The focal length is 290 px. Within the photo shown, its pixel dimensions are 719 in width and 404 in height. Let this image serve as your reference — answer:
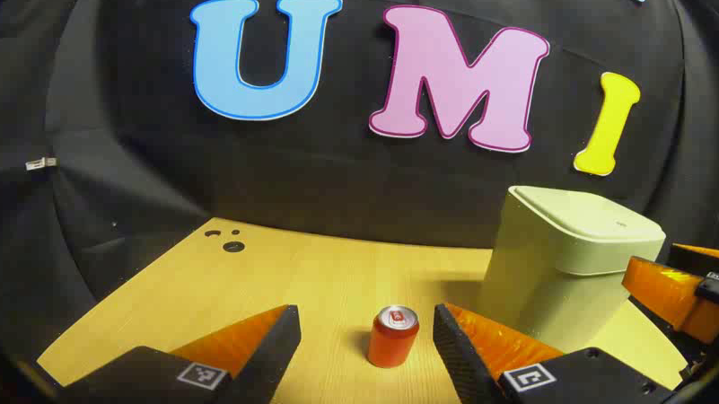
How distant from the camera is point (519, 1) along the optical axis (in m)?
0.391

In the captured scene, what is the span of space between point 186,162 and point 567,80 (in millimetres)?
909

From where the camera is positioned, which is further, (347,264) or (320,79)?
(347,264)

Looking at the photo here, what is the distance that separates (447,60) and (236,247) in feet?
2.159

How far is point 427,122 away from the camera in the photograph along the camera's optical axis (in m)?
0.547

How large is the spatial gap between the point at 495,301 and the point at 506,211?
14.5cm

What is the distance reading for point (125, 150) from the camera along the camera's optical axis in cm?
58.8

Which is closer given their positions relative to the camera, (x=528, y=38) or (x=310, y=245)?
(x=528, y=38)

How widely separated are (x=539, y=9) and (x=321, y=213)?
74.2cm

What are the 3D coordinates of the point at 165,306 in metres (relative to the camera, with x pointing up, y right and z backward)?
(-0.218, -0.341, -0.394)

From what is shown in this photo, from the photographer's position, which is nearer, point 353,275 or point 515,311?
point 515,311

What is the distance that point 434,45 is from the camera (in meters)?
0.465

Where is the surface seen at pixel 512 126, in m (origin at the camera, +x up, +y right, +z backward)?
(0.174, 0.318, -0.518)

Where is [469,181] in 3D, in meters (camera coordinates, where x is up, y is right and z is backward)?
(0.048, 0.243, -0.604)

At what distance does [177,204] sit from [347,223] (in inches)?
19.09

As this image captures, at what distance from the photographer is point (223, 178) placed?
64.9 centimetres

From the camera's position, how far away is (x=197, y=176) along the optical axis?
648 mm

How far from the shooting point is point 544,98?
469mm

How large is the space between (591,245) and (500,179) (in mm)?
424

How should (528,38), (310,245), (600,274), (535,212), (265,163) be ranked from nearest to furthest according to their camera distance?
1. (600,274)
2. (535,212)
3. (528,38)
4. (265,163)
5. (310,245)

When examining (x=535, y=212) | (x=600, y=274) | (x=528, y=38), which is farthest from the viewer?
(x=528, y=38)

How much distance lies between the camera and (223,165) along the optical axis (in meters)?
0.630

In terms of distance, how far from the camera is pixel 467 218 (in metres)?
0.651
